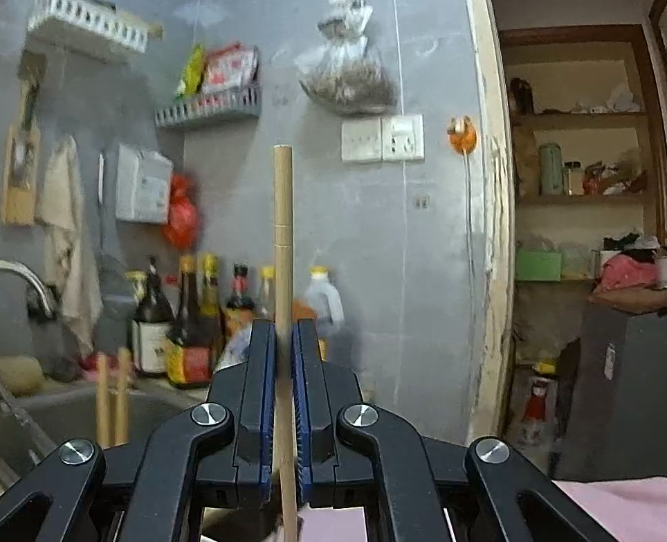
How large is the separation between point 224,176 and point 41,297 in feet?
1.890

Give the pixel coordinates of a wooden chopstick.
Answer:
(283, 229)

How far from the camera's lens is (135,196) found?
2.725ft

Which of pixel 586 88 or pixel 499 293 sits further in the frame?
pixel 586 88

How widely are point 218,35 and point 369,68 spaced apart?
0.513m

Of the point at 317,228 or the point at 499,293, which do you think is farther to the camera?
the point at 317,228

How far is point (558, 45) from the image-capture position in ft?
5.620

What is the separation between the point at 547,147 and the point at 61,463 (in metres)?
2.166

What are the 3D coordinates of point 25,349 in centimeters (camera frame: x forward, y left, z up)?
(67.4, 59.8, -17.6)

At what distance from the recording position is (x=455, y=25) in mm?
737

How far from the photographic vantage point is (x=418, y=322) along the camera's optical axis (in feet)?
2.647

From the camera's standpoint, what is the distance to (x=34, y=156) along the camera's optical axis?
0.650m

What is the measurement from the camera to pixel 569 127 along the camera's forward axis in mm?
1800

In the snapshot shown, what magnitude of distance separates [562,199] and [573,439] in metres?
1.078

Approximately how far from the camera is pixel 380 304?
0.836 metres

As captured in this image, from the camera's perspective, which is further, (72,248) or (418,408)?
(418,408)

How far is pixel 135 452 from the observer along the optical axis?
2.87 inches

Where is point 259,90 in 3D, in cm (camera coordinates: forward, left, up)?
(93.3, 16.9, 42.6)
